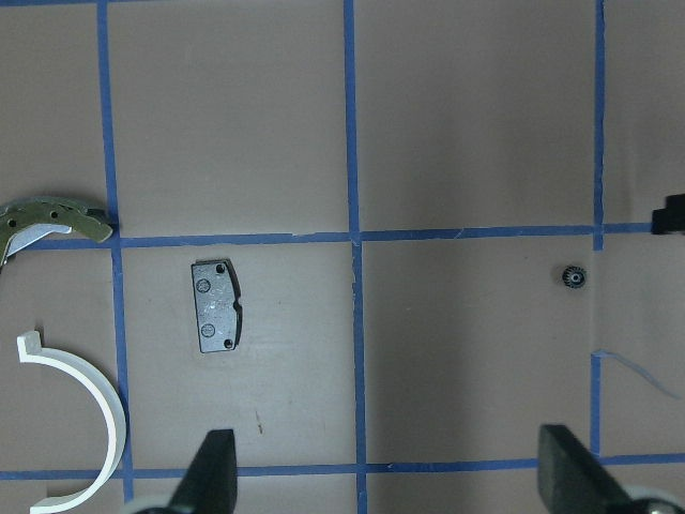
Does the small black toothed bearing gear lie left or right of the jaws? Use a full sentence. The small black toothed bearing gear lies to the gripper's right.
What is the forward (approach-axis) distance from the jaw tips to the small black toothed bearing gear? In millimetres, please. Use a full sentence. The remaining forward travel before the fingers are even with the small black toothed bearing gear is 336 mm.
